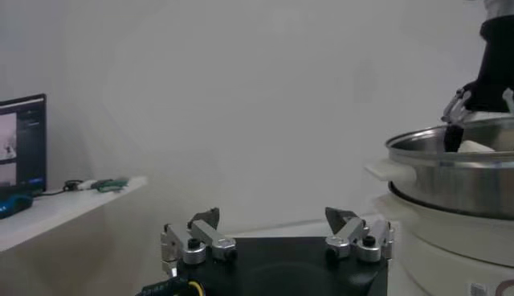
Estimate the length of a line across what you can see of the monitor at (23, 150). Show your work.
Physical size ≈ 21.8 cm
Edge pixels: (23, 97), (23, 183)
Size in the image = 183 − 97 = 86 px
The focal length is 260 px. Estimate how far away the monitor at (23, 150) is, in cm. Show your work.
Distance from the camera = focal length × physical size / size in the image = 260 × 21.8 / 86 = 65.9 cm
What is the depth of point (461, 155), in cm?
28.6
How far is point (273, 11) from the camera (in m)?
0.657
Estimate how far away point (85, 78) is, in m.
0.730
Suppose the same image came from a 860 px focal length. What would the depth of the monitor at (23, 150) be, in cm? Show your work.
Distance from the camera = focal length × physical size / size in the image = 860 × 21.8 / 86 = 218.0 cm
